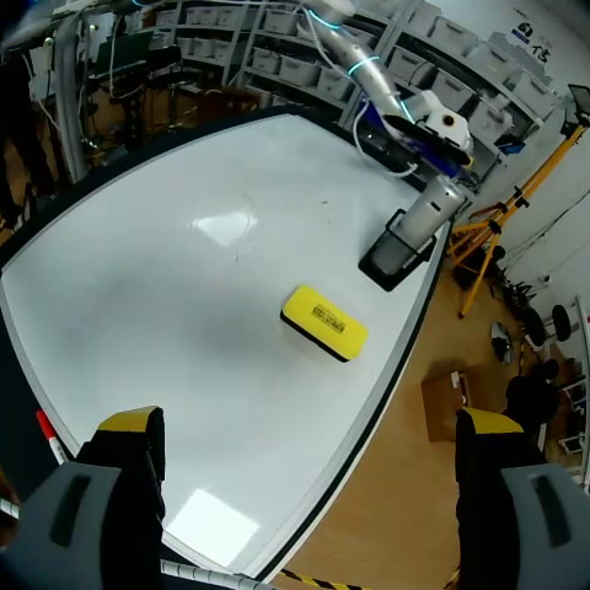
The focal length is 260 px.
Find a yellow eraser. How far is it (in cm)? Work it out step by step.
Location: (341, 334)
Edge pixels: (290, 298), (361, 350)
Size in the image = √((361 − 290)² + (350 − 298)²) = 88 px
True size ≈ 10.9 cm
Depth = focal length × true size / size in the image = 260 × 10.9 / 88 = 32.2 cm
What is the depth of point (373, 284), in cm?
41.0
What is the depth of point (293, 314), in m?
0.31
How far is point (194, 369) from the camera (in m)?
0.27
